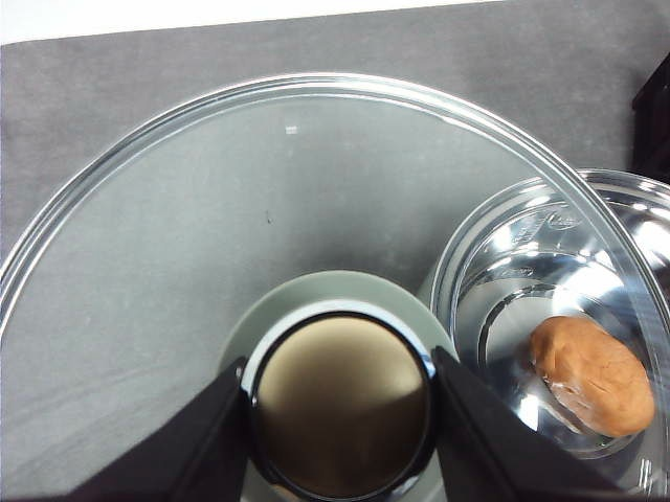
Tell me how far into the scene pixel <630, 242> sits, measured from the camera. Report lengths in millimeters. Roughly 181 mm from the viewpoint.
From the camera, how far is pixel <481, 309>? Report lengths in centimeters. Approximately 39.8 cm.
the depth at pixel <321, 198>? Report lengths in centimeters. Close to 49.0 cm.
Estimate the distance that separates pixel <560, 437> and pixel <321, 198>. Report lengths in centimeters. I'd say 30.0 cm.
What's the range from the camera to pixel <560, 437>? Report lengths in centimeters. It's about 36.4 cm away.
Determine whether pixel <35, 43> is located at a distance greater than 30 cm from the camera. yes
